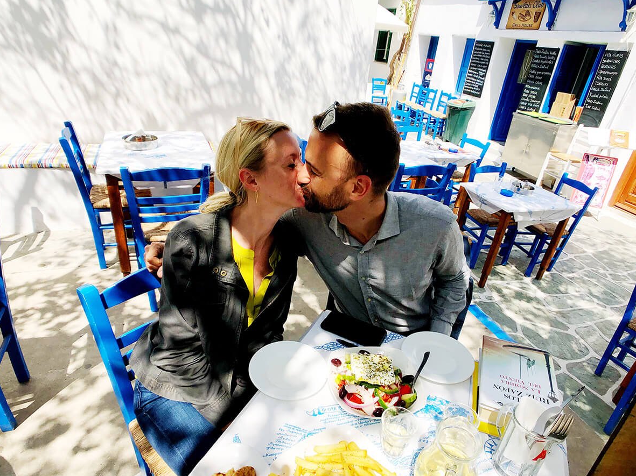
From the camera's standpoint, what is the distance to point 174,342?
1.56 metres

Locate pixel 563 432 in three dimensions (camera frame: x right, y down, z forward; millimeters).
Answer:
(682, 541, 1030)

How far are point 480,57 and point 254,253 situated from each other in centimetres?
1094

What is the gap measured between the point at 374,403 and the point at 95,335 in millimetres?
1026

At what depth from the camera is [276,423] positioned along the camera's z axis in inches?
46.6

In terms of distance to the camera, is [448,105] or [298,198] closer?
[298,198]

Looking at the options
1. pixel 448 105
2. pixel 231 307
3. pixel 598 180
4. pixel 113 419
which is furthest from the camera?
pixel 448 105

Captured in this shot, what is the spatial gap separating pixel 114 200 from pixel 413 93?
11.3 metres

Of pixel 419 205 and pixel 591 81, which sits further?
pixel 591 81

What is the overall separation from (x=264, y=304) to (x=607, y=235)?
6652 millimetres

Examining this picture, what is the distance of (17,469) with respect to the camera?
2.09 meters

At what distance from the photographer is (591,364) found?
335 cm

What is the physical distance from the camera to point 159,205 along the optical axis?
10.1 ft

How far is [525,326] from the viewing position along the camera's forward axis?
3.74 meters

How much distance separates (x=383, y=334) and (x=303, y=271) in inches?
108

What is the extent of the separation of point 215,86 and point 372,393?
4778mm

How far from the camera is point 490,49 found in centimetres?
986

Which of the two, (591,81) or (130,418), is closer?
(130,418)

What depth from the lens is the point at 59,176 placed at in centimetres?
445

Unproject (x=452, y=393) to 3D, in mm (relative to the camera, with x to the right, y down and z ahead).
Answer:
(491, 570, 1355)

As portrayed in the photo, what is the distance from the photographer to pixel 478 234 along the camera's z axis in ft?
16.9

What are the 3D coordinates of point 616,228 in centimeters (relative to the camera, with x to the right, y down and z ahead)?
(512, -17, 638)

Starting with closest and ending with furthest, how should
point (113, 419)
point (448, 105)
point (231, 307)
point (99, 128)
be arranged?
point (231, 307) → point (113, 419) → point (99, 128) → point (448, 105)
